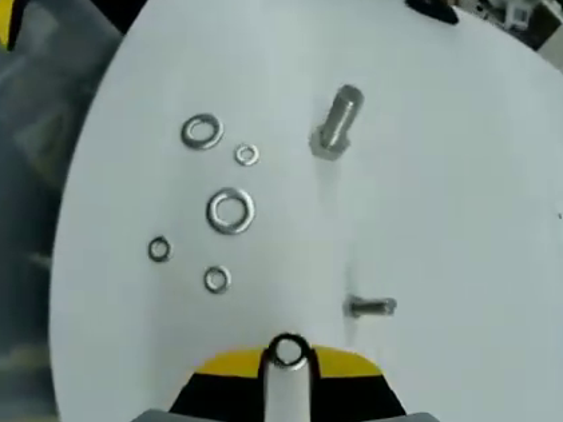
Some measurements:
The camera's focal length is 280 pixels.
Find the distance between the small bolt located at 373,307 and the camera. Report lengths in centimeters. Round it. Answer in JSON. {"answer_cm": 16}
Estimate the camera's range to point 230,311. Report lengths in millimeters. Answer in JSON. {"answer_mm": 183}
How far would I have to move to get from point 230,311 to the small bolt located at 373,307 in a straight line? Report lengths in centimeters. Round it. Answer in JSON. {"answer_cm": 9}
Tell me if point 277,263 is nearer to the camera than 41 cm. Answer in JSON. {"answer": true}
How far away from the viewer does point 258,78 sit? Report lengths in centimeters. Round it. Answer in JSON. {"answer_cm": 25}
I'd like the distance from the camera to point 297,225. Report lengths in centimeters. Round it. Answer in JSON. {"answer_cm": 21}
